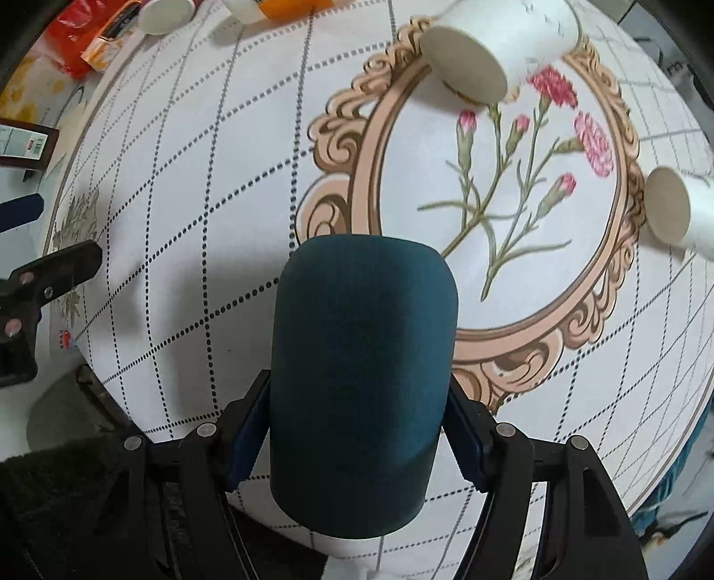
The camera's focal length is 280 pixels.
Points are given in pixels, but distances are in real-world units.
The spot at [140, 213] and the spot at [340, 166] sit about one hundred sixty-five millimetres from each other.
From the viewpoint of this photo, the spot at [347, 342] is seventy-nine millimetres away.
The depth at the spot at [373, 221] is one hundred thirty-seven millimetres.
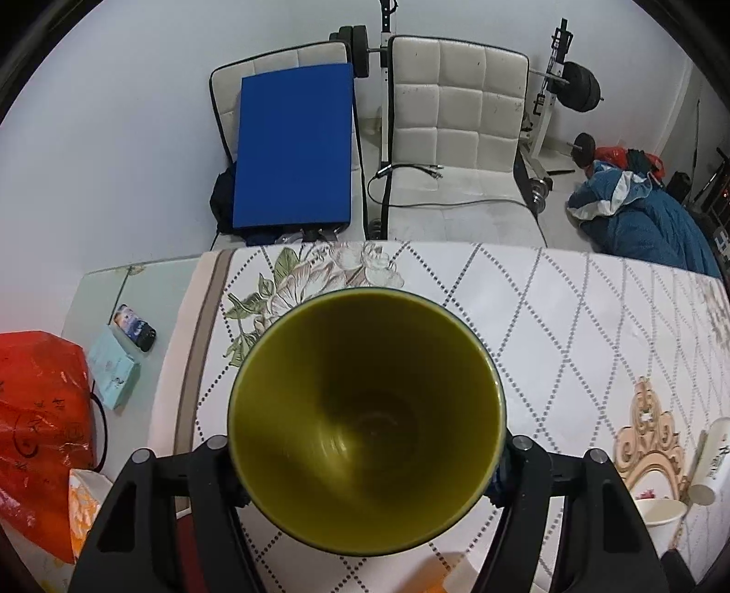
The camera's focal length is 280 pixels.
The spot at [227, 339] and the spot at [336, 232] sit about four hundred eighty-five millimetres from each other.
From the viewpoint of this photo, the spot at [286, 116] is five hundred sixty-six millimetres away.
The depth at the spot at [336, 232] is six hundred sixty millimetres.
